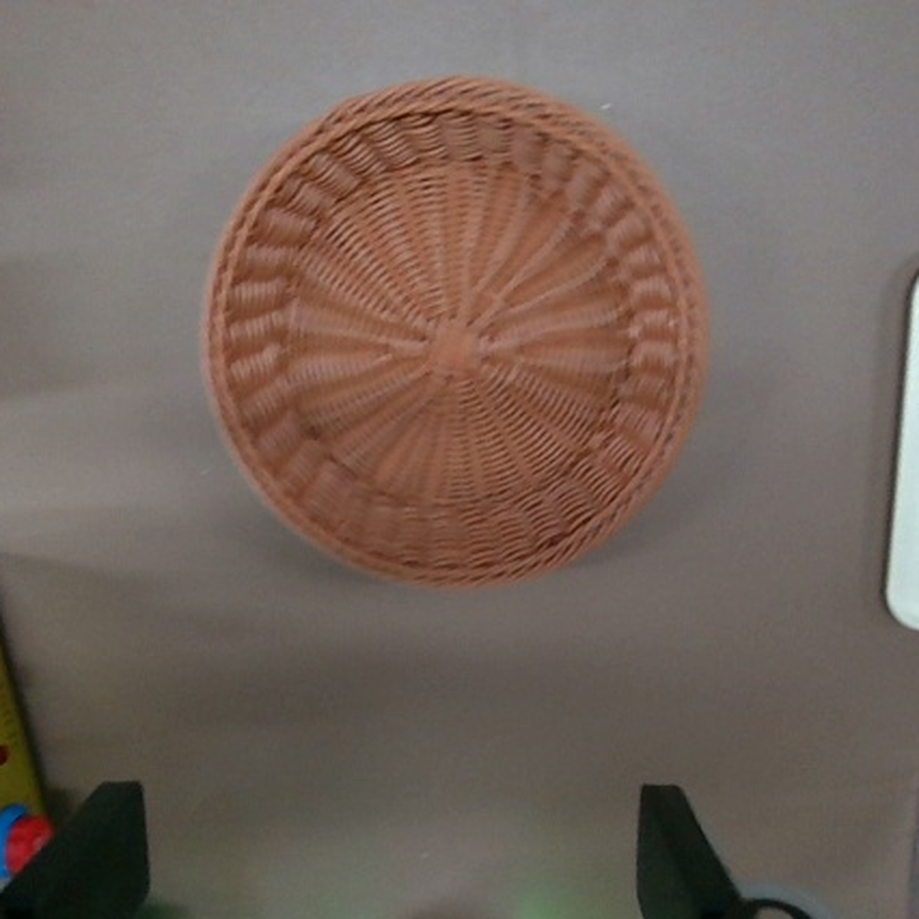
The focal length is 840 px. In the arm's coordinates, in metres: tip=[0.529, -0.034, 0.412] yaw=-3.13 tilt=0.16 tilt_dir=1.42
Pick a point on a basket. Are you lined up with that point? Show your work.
Basket: at (458, 322)
Where the gripper would land: (453, 413)
Offset right in the picture ≈ 0.004 m
Offset up in the picture ≈ 0.058 m
Picture right, in the arm's axes = (cos(yaw), sin(yaw)) = (cos(-3.13), sin(-3.13)) = (-1.000, -0.012)
Picture up, in the arm's axes = (-sin(yaw), cos(yaw)) = (0.012, -1.000)
Move = offset right × picture right + offset up × picture up = 0.004 × (-1.000, -0.012) + 0.058 × (0.012, -1.000) = (-0.003, -0.058) m
New position = tip + move = (0.529, -0.034) + (-0.003, -0.058) = (0.526, -0.092) m
Distance to move = √((-0.003)² + (-0.058)²) = 0.058 m
Lined up (within 0.02 m)? 0.058 ≥ 0.02, so no
